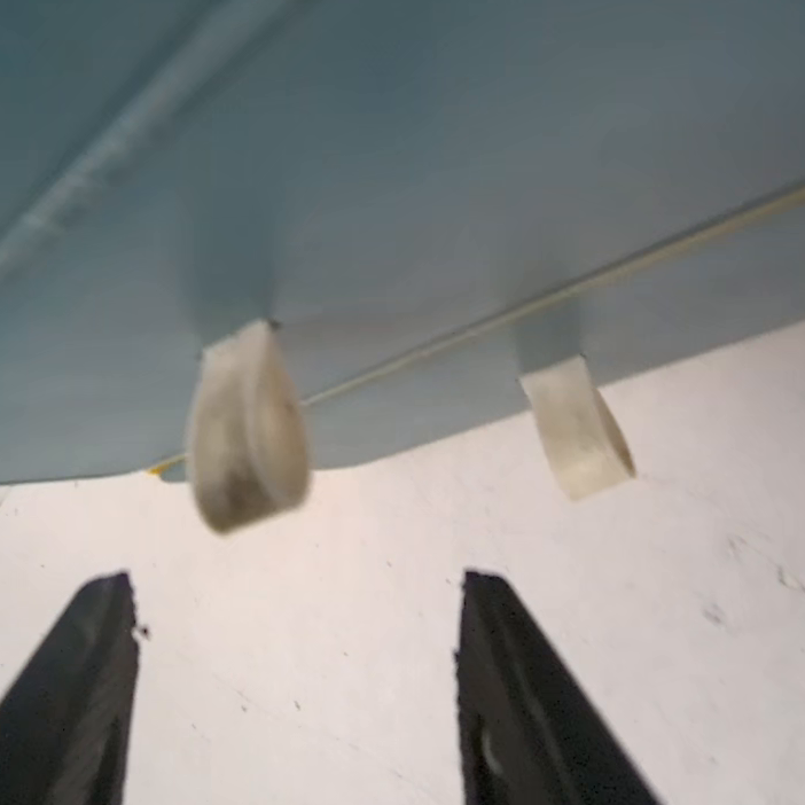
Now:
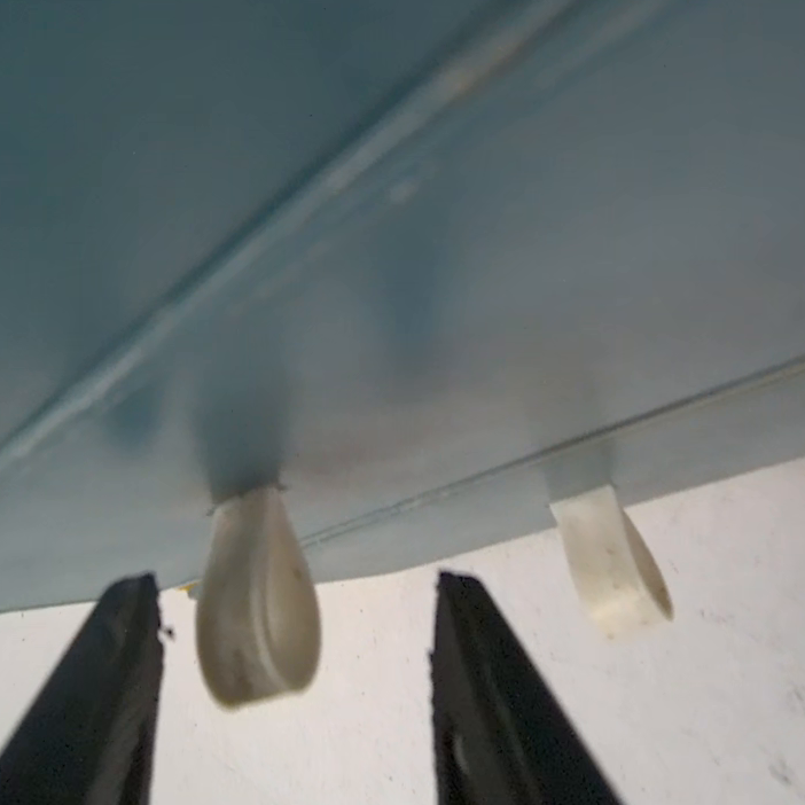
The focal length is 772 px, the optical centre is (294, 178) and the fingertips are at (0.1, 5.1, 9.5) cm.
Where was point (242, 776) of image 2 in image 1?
[198, 666]
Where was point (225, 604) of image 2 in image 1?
[217, 432]
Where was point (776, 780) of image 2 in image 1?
[708, 620]
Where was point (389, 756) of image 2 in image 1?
[343, 633]
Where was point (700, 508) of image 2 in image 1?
[652, 382]
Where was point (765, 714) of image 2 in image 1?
[700, 563]
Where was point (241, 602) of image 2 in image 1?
[234, 425]
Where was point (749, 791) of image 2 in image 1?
[683, 633]
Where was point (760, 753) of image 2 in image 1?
[694, 598]
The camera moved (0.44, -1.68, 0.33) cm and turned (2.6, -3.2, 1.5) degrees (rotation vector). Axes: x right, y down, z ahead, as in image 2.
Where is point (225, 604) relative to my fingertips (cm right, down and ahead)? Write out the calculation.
Same point in image 1: (217, 432)
Lens distortion: small
Without the rotation = (217, 432) rotated by (-2.6, 3.2, -1.5) degrees = (267, 472)
Disparity in y = 472 - 604 = -132 px
Pixels from centre = 472 - 178 = 294 px
Depth = (focal length * move down - pixels from centre * move ahead) / disparity = (772 * (-1.68) - 294 * 0.33) / (-132) = (-1296.96 - 97.02) / (-132) = -1393.98 / (-132) = 10.6 cm
Right of the camera ~ -0.9 cm
Down from the camera ~ 5.5 cm
From the fingertips = (right, down, depth) - fingertips = (-0.9, 5.5, 10.6) - (0.1, 5.1, 9.5) = (-1.0, 0.4, 1.1) cm
Between the fingers? maybe
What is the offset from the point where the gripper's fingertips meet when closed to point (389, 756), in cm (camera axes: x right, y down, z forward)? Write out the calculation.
Same point in image 1: (343, 633)
Lens distortion: small, but non-square pixels can throw off triangulation
Depth by eye ~ 21.7 cm
Right of the camera ~ 2.7 cm
Down from the camera ~ 15.2 cm
From the fingertips = (right, down, depth) - fingertips = (2.7, 15.2, 21.7) - (0.1, 5.1, 9.5) = (2.6, 10.1, 12.2) cm
Between the fingers? no
